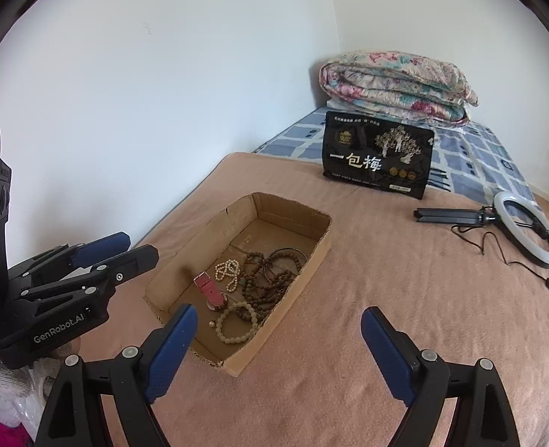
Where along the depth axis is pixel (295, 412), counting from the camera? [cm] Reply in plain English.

From where the picture was taken, pixel (295, 412) is about 19.1 cm away.

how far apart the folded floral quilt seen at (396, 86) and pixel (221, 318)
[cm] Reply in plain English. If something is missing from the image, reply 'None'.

Measured in 3D, the distance from the folded floral quilt seen at (396, 86) to pixel (221, 318) is 107.2 cm.

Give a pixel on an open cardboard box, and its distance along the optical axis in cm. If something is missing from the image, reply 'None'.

(313, 259), 29.1 cm

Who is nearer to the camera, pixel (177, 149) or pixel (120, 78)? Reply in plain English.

Out of pixel (177, 149) and pixel (120, 78), closest to the camera is pixel (120, 78).

